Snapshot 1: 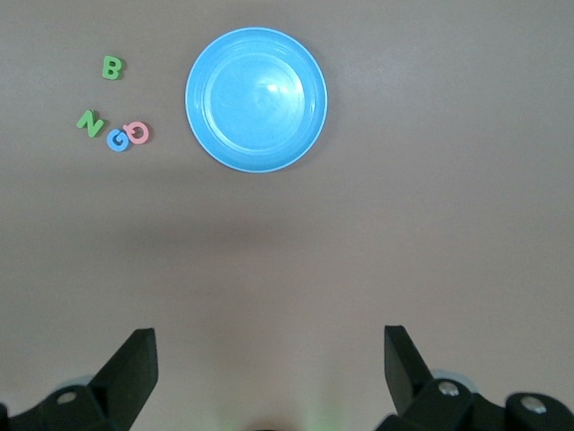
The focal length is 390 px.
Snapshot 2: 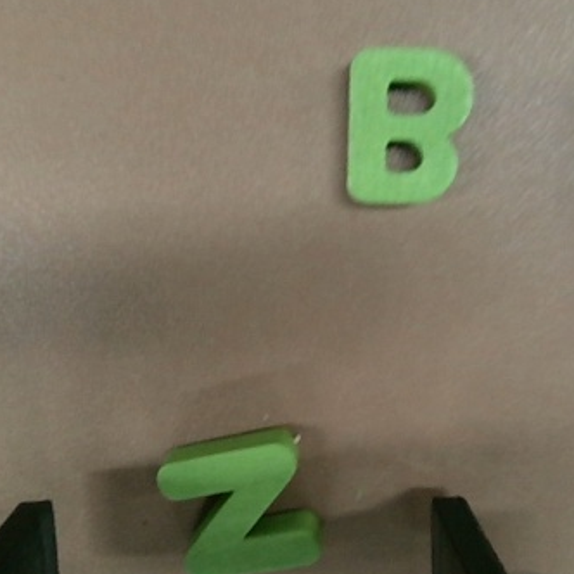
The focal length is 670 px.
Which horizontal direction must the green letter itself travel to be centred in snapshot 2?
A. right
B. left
B
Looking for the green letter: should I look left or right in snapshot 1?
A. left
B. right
A
